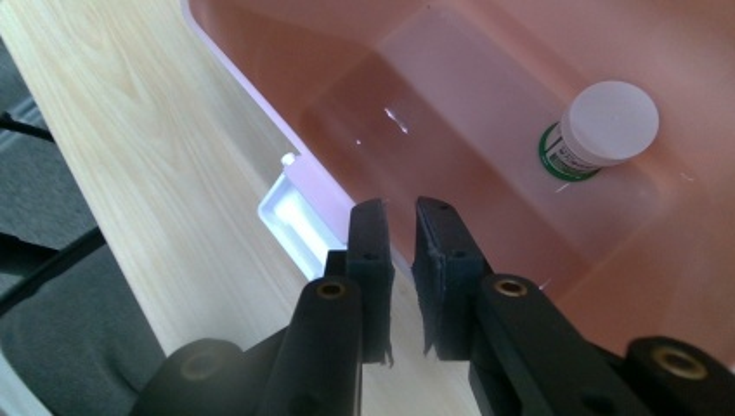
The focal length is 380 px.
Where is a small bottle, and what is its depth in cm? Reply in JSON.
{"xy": [605, 130], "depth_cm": 18.2}
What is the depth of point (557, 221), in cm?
22.9
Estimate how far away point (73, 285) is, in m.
0.338
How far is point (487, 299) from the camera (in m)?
0.068
